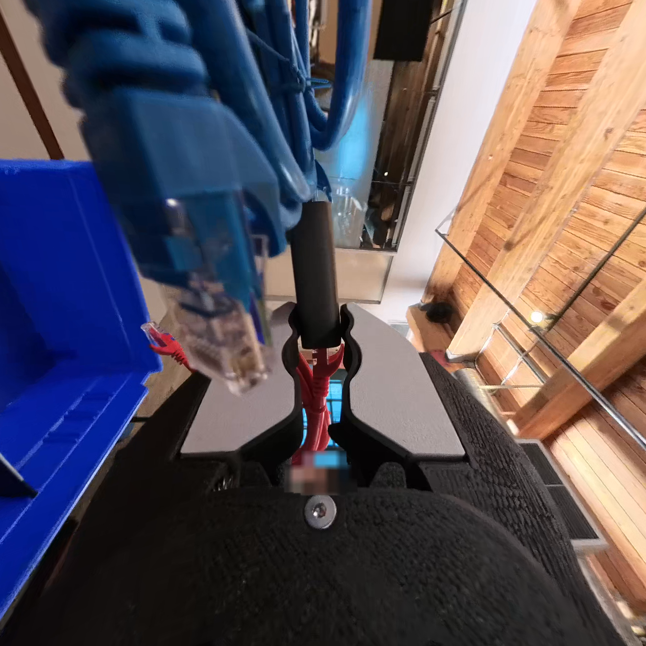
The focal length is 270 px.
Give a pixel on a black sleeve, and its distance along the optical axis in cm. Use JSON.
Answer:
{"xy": [314, 272], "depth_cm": 11.0}

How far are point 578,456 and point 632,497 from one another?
406 mm

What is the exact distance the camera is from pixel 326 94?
2106mm

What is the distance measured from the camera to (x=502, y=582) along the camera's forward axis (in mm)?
42

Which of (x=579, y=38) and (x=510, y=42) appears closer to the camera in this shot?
(x=579, y=38)

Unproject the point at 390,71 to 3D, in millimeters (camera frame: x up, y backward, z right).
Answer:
(2707, -2917, 726)

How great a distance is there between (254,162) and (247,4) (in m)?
0.051

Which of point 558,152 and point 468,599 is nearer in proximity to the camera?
point 468,599

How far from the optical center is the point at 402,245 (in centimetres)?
408.2

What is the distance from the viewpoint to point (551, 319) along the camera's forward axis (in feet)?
8.543

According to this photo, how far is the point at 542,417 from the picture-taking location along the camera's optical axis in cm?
240.3

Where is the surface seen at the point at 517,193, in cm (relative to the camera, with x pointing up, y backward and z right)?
(151.0, -315.4, 226.5)

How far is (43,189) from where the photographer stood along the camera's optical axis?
208 millimetres

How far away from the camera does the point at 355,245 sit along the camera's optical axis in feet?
13.536

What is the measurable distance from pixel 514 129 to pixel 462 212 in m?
0.972

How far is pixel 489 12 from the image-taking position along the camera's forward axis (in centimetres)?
258.9

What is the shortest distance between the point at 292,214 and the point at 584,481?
11.344 feet
